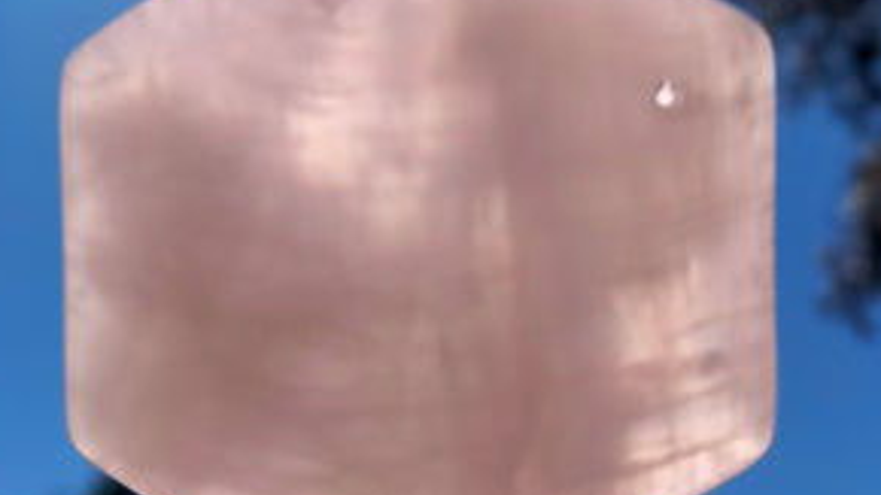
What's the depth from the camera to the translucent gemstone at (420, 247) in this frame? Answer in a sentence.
Relative to the camera, the translucent gemstone at (420, 247) sits at a depth of 2.6 inches.
